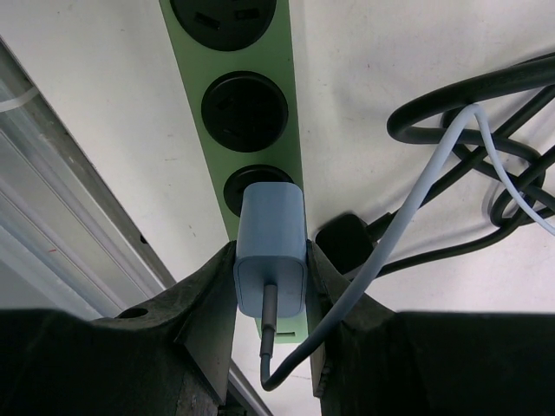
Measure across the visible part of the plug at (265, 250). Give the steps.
Physical size ≈ 2.6 cm
Edge pixels: (236, 250), (306, 250)
Size in pixels = 306 − 236 = 70 px
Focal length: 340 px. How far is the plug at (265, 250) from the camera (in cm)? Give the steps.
Depth = focal length × physical size / size in pixels = 340 × 2.6 / 70 = 12.6 cm
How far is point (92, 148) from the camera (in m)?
0.185
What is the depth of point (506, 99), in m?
0.179
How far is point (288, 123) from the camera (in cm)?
15.0
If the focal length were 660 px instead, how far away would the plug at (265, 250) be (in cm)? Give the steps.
Depth = focal length × physical size / size in pixels = 660 × 2.6 / 70 = 24.5 cm
